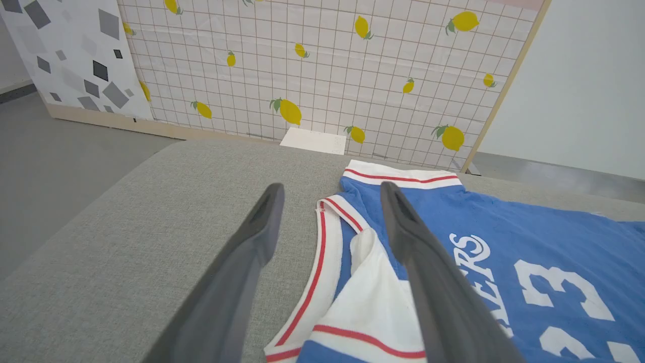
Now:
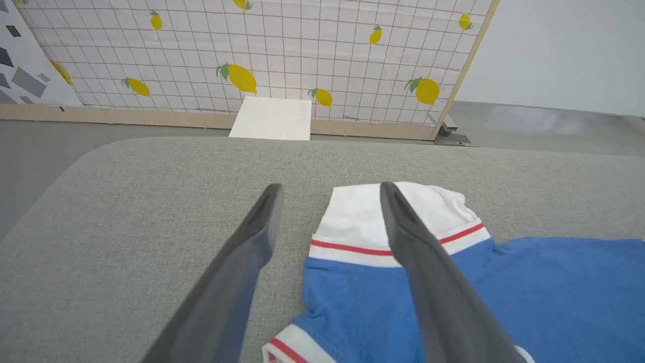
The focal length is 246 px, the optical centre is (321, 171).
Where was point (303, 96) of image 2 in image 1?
[339, 131]
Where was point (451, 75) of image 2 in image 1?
[475, 126]
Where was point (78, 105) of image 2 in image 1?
[149, 118]
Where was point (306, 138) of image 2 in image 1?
hidden
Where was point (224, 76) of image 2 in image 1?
[276, 109]
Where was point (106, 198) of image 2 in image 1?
[195, 170]
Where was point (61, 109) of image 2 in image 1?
[134, 120]
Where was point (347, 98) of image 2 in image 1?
[378, 137]
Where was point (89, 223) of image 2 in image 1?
[182, 183]
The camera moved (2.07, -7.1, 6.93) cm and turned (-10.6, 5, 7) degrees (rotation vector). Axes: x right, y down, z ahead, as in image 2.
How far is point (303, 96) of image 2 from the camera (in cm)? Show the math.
Same point in image 1: (339, 131)
Lens distortion: small
Without the rotation = (339, 131) rotated by (10.6, -5, -7) degrees = (310, 82)
Disparity in y = 82 - 96 = -14 px
Pixels from centre = 82 - 171 = -89 px
Depth = (focal length * move down - pixels from centre * move ahead) / disparity = (246 * (-7.1) - (-89) * 6.93) / (-14) = (-1746.6 - (-616.77)) / (-14) = -1129.83 / (-14) = 80.7 cm
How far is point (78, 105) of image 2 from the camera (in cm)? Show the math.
Same point in image 1: (149, 118)
Lens distortion: too large to triangulate
Depth by eye ~ 83.6 cm
